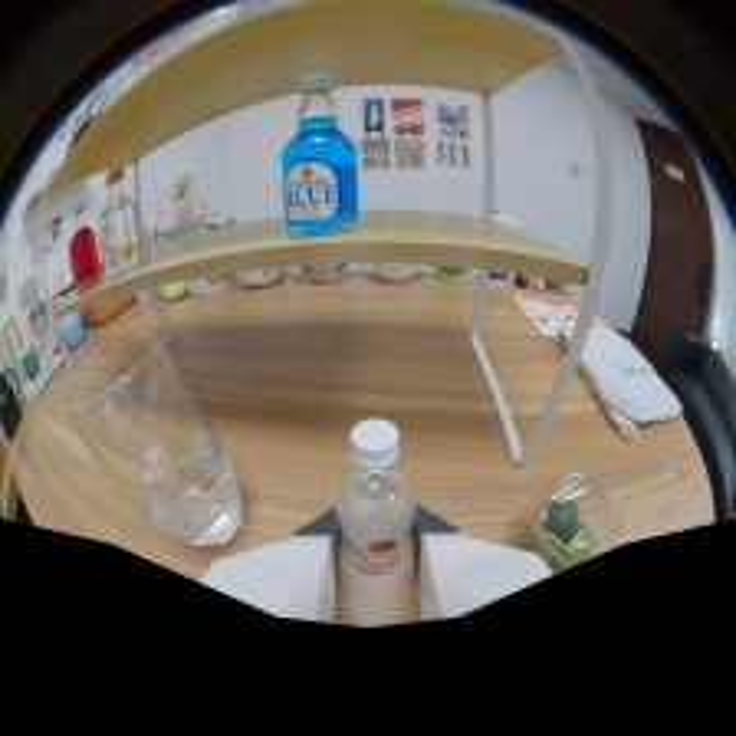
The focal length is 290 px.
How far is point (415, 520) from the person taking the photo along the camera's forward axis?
111mm

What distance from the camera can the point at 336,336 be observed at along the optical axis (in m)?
0.371

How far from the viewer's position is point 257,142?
1397mm

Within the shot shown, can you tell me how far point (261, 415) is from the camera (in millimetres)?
254

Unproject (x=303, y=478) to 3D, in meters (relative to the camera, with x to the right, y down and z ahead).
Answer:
(-0.048, 0.081, 0.200)

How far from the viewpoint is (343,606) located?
12.2cm

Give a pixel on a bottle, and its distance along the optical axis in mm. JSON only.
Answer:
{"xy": [376, 494], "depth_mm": 97}

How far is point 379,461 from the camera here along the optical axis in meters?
0.088

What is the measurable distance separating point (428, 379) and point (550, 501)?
7.41 inches

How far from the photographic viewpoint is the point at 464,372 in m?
0.300

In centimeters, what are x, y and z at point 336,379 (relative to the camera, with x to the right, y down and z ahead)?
(-3.3, 1.0, 29.7)

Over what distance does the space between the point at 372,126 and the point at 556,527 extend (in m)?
2.040

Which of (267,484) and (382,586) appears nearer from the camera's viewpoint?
(382,586)

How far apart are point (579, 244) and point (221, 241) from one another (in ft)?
7.843

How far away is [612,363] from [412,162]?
1771 millimetres

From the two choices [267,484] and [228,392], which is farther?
[228,392]

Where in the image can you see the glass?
(156, 445)

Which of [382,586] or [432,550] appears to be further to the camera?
[382,586]

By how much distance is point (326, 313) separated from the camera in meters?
0.433
